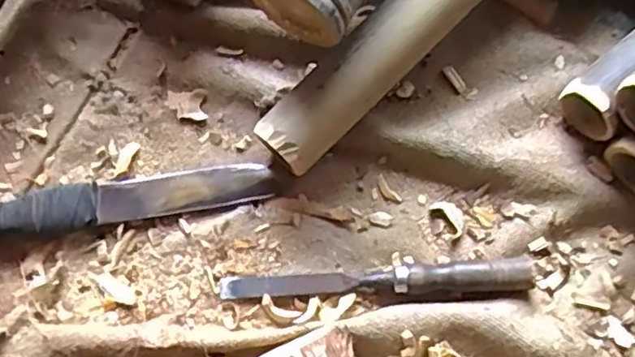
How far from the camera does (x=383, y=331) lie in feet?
1.588

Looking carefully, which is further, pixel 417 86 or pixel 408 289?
pixel 417 86

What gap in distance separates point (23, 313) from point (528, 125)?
0.431m

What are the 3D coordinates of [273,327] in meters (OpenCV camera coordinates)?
(-0.035, 0.117, 0.494)

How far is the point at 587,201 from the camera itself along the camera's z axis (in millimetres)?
505

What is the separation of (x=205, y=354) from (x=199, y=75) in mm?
228

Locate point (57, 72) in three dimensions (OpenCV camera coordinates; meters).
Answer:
(-0.223, -0.091, 0.539)

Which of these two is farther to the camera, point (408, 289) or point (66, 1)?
point (66, 1)

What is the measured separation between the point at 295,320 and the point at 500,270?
0.164 m

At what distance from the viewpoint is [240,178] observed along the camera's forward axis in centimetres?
51.8

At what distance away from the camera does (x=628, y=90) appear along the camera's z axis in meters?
0.463

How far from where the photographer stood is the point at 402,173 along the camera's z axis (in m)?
0.526

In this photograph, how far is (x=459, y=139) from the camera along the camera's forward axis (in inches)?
19.96

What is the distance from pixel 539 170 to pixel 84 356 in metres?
0.384

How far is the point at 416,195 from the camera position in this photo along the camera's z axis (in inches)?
20.50

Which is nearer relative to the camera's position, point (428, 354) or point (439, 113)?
point (428, 354)

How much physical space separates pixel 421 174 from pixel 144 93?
0.799 ft

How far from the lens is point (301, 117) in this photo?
18.74 inches

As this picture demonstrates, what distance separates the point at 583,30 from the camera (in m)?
0.561

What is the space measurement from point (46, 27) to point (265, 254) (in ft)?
0.903

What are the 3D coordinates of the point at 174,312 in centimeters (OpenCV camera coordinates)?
(-11.2, 10.6, 49.6)
